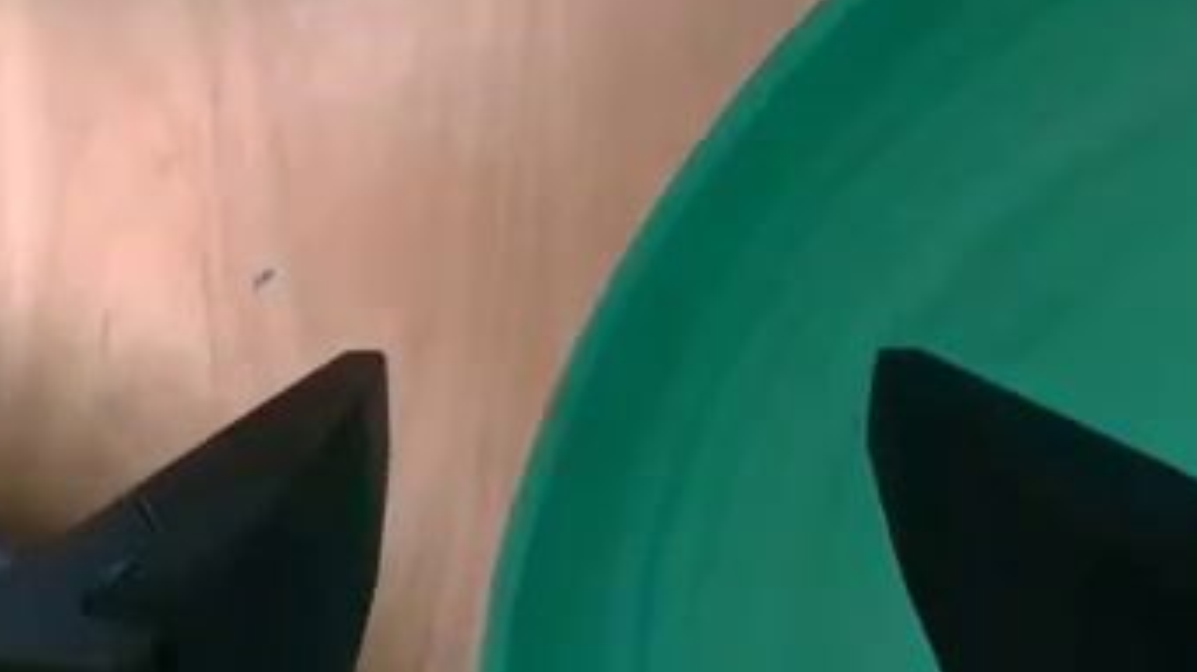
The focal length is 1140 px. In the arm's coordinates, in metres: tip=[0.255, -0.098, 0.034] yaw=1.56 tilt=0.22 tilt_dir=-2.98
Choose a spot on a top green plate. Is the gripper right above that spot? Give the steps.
Top green plate: at (1181, 152)
Where the gripper would land: (618, 352)
Error right in the picture ≈ 0.071 m
Error up in the picture ≈ 0.024 m
Picture right, in the arm's axes = (cos(yaw), sin(yaw)) = (cos(1.56), sin(1.56)) = (0.011, 1.000)
Picture up, in the arm's axes = (-sin(yaw), cos(yaw)) = (-1.000, 0.011)
Move = error right · picture right + error up · picture up = 0.071 · (0.011, 1.000) + 0.024 · (-1.000, 0.011) = (-0.023, 0.071) m
Goal = tip + move = (0.255, -0.098) + (-0.023, 0.071) = (0.232, -0.027) m
Length of the move = √((-0.023)² + 0.071²) = 0.075 m
Lined up (within 0.02 m)? 0.075 ≥ 0.02, so no
